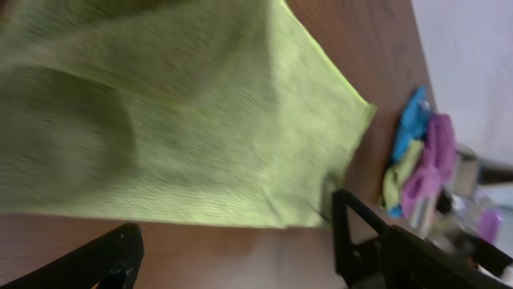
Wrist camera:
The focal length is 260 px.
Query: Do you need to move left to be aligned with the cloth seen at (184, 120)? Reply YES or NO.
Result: YES
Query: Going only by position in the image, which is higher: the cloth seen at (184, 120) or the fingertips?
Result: the cloth seen at (184, 120)
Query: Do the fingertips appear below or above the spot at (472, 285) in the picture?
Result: above
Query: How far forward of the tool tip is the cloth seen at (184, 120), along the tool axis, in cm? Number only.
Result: 7.6
